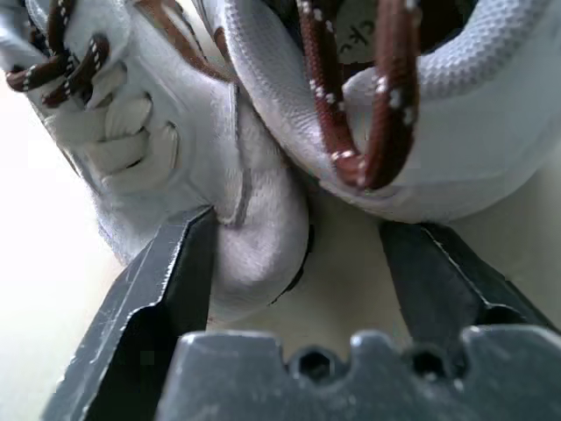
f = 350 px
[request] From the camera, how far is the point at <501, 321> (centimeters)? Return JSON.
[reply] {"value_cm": 6.1}
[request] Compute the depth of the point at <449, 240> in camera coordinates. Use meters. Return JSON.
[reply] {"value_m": 0.074}
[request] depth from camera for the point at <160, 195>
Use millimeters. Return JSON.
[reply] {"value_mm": 97}
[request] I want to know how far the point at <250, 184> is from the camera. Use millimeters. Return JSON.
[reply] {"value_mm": 96}
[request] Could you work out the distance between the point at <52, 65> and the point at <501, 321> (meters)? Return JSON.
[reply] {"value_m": 0.107}
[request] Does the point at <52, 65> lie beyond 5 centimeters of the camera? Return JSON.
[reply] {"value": true}
